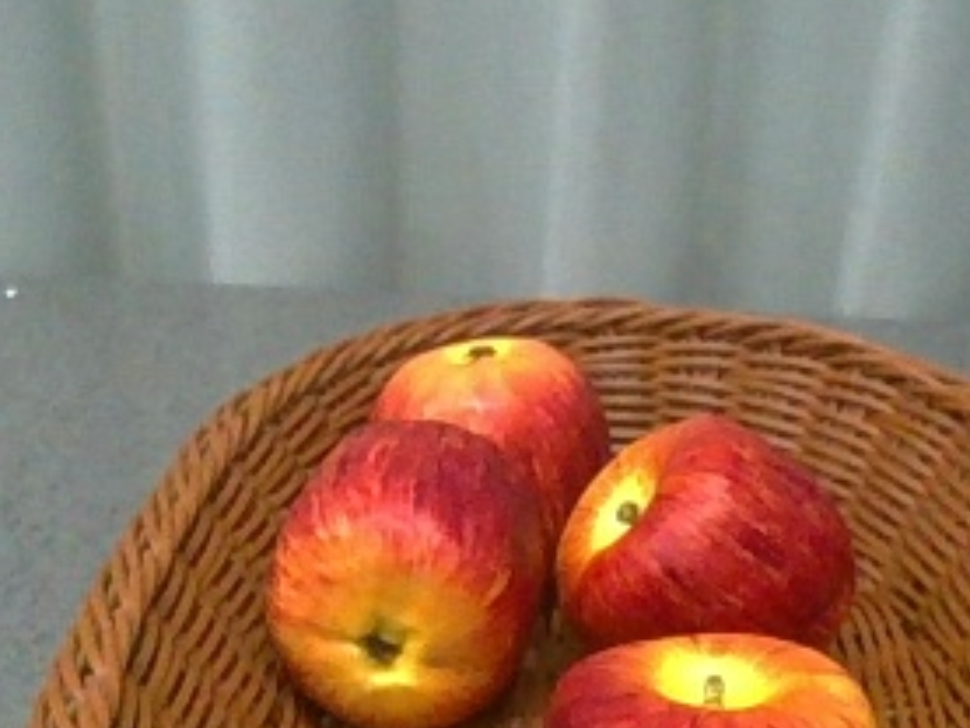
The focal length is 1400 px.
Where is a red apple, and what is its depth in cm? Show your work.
Location: (411, 551)
Endpoints: (358, 727), (457, 428)
Apparent span = sqrt((457 - 358)**2 + (727 - 428)**2) = 315 px
Real span ~ 7.4 cm
Distance = focal length * real span / apparent span = 1400 * 7.4 / 315 = 32.9 cm
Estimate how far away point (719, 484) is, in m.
0.319
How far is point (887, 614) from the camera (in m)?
0.393
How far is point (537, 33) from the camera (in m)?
0.615
